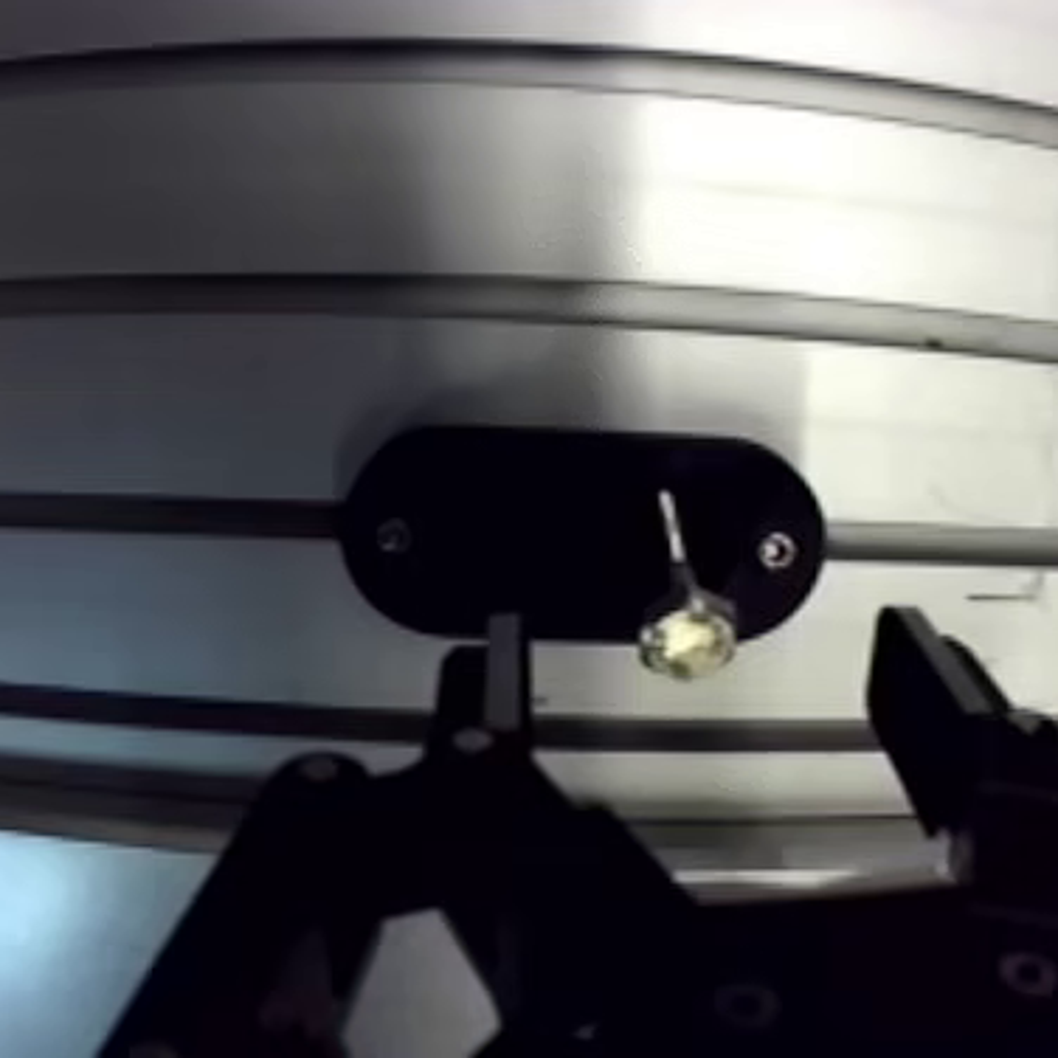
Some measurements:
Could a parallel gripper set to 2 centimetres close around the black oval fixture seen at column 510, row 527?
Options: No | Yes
No
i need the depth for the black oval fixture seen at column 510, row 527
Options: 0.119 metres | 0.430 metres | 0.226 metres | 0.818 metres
0.226 metres
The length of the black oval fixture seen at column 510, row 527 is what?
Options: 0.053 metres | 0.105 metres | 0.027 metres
0.105 metres
